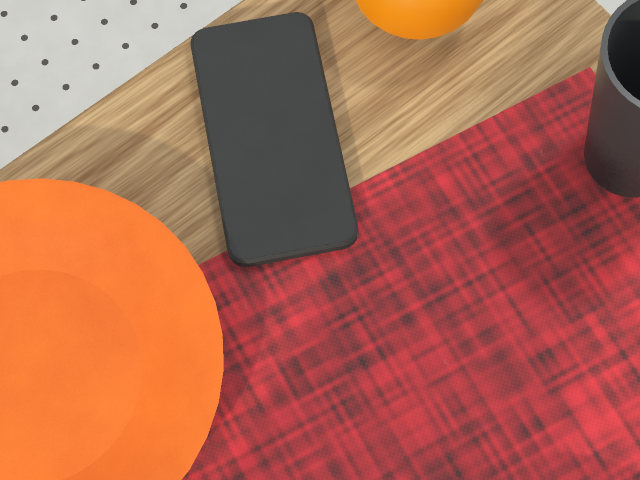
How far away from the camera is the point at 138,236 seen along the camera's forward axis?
2.240ft

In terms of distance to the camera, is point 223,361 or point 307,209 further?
point 307,209

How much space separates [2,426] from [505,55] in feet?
1.102

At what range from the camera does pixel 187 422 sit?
0.646 meters

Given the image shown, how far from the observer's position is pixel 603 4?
166.6cm

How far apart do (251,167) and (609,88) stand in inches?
7.73

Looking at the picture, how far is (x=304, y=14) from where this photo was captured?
744 mm

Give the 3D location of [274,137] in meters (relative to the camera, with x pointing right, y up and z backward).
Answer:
(-0.024, 0.055, -0.715)

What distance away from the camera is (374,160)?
71.8 centimetres

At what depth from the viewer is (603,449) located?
656 millimetres

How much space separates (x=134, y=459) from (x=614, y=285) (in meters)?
0.260

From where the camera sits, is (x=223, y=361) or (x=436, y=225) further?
(x=436, y=225)

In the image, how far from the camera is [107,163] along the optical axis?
720 millimetres

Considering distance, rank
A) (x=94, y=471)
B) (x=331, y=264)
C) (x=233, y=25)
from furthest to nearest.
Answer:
(x=233, y=25)
(x=331, y=264)
(x=94, y=471)

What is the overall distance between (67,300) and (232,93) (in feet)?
0.472

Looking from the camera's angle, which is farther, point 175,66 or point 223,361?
point 175,66

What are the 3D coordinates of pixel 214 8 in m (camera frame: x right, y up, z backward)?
(-0.133, 0.291, -1.674)

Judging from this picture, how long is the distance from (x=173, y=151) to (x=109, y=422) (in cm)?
15.4

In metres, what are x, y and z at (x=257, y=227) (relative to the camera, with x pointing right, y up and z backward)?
(-0.033, 0.007, -0.695)

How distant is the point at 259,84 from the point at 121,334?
0.157 meters

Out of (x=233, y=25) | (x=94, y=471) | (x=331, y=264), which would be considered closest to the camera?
(x=94, y=471)

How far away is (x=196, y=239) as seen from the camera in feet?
2.306

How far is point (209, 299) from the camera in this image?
664mm
